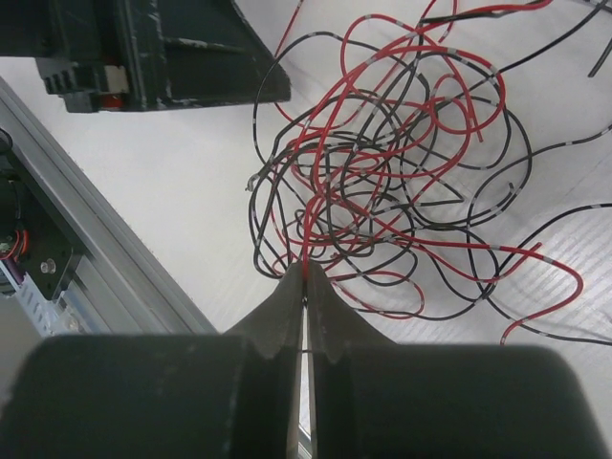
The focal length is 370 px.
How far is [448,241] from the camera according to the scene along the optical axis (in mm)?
191

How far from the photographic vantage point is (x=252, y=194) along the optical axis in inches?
9.29

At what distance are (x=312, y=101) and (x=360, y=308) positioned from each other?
0.12 meters

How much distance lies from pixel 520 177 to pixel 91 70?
0.19 m

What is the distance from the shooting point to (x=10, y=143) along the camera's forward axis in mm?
354

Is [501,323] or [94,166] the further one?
[94,166]

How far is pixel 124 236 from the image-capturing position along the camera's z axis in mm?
297

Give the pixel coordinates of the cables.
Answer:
[382,163]

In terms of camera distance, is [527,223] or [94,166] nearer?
[527,223]

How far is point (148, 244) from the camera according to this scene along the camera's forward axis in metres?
0.28

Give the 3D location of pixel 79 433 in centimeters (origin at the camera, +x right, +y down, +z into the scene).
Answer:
(-1.8, 1.6, 2.9)

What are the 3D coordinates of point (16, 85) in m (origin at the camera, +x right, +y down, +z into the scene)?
(-0.274, -0.133, 0.348)

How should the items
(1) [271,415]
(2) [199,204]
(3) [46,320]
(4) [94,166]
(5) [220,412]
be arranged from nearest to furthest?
(5) [220,412], (1) [271,415], (2) [199,204], (4) [94,166], (3) [46,320]

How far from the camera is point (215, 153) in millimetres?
252

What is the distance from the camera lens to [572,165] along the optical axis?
0.550 feet

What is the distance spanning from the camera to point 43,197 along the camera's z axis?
33.3 centimetres

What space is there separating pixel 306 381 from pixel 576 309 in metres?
0.14

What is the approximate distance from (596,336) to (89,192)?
13.99 inches
